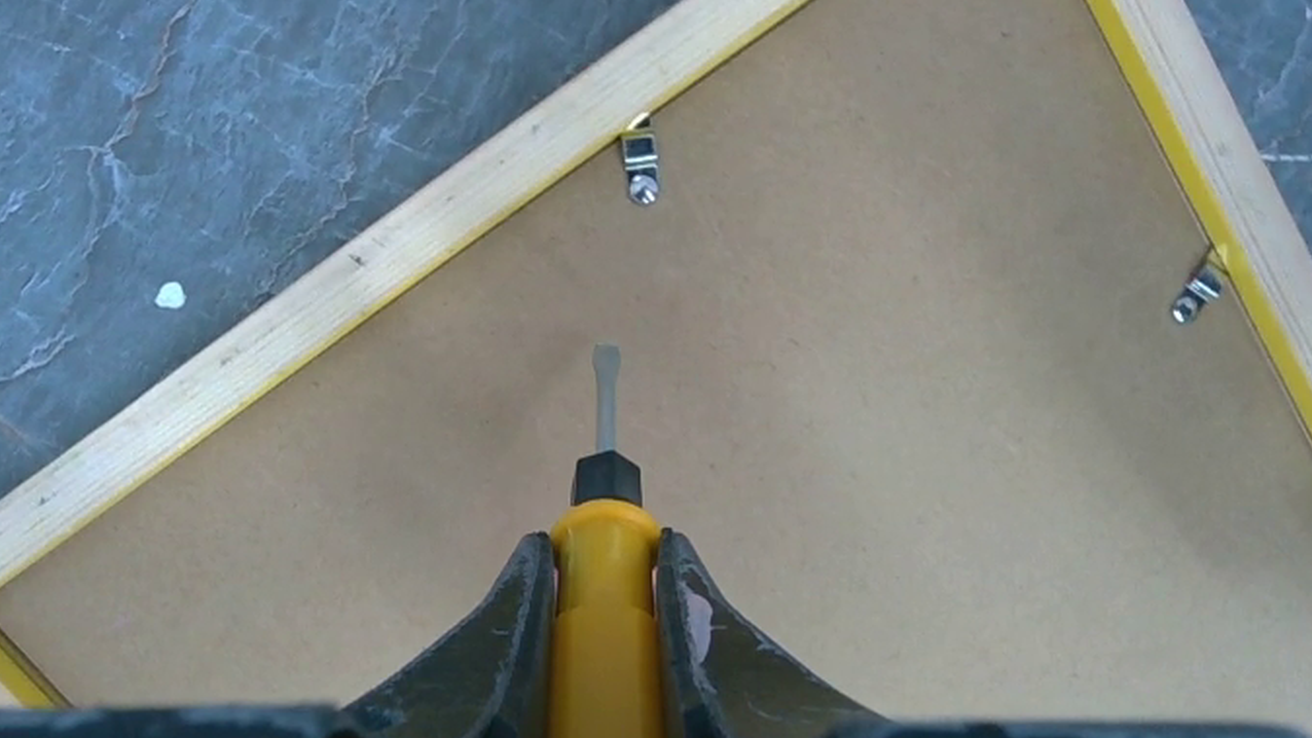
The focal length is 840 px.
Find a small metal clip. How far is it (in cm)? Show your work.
Location: (637, 141)
Edges: (634, 119), (647, 205)
Size in pixels = sqrt((647 - 634)**2 + (205 - 119)**2) = 87 px
Real size ~ 2.0 cm
Distance from the camera = focal length * real size / size in pixels = 840 * 2.0 / 87 = 19.3 cm
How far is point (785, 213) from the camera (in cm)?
20.6
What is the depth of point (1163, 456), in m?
0.23
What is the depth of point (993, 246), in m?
0.21
